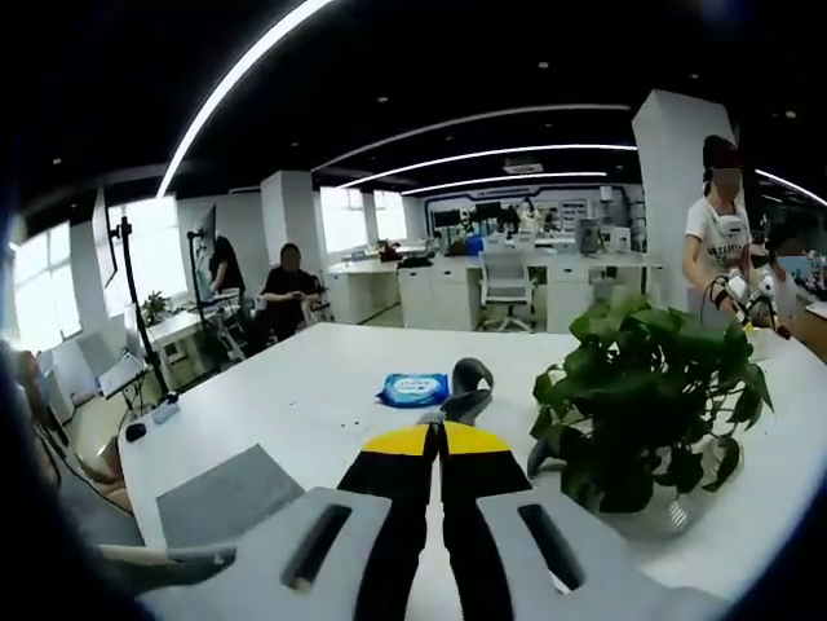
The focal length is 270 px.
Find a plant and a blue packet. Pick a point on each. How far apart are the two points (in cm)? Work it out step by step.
Plant: at (641, 400), depth: about 19.8 cm
Blue packet: at (414, 391), depth: about 64.3 cm
Offset across the image: about 27.5 cm
Depth offset = 64.3 - 19.8 = 44.5 cm
Total distance = sqrt(offset across the image^2 + depth offset^2) = sqrt(27.5^2 + 44.5^2) = 52.3 cm
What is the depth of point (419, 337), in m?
1.05
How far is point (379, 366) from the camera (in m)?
0.83
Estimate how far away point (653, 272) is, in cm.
211.8
